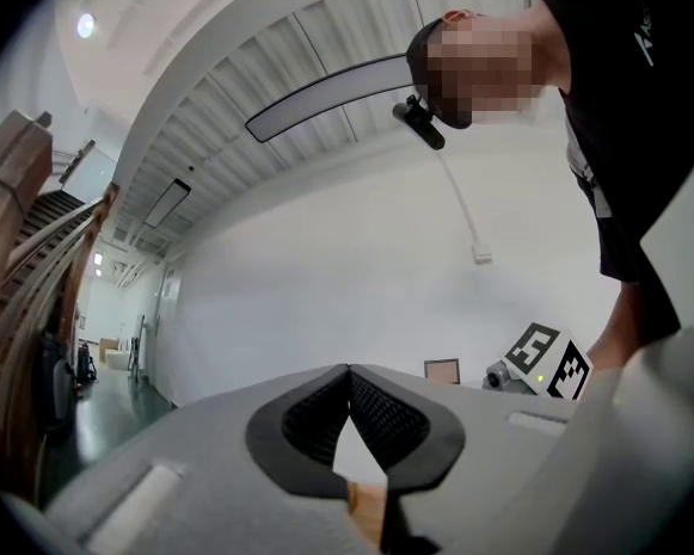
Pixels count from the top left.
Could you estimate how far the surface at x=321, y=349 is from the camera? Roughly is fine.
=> 0.98 meters
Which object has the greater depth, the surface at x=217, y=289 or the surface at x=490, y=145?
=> The surface at x=217, y=289
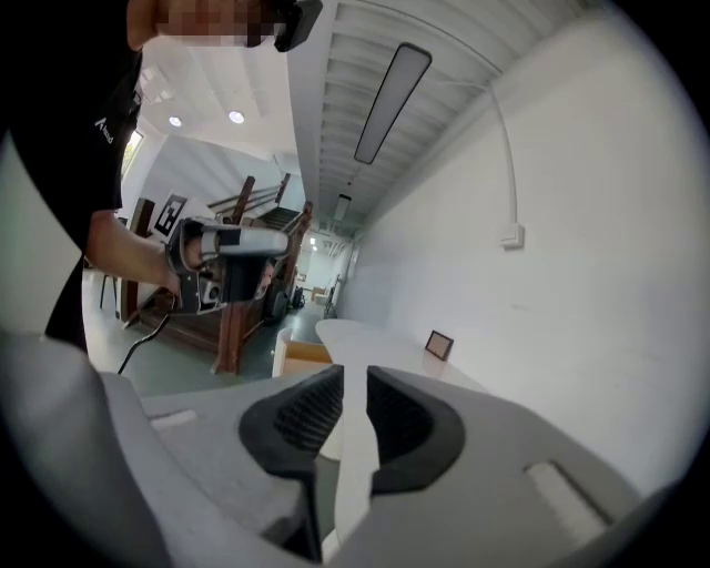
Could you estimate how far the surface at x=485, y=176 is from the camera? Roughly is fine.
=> 0.70 meters
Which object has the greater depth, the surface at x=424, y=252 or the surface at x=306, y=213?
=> The surface at x=306, y=213
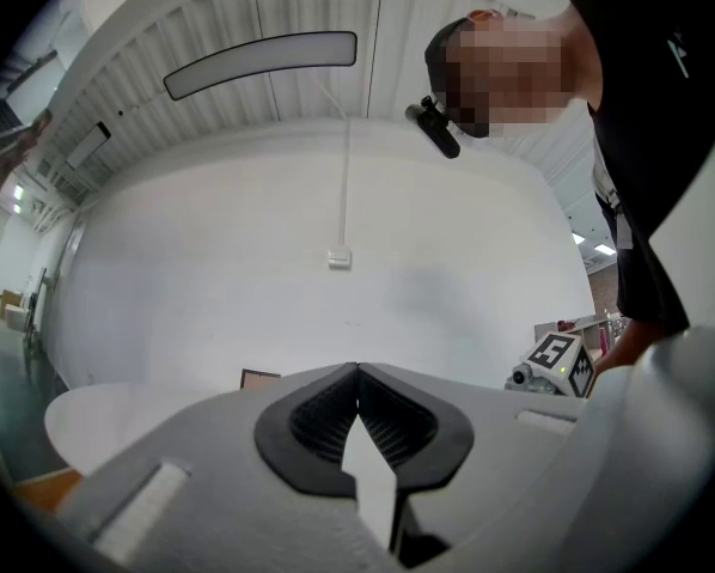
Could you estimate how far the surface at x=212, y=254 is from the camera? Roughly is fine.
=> 0.76 meters
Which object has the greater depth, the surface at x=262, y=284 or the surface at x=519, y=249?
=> The surface at x=519, y=249
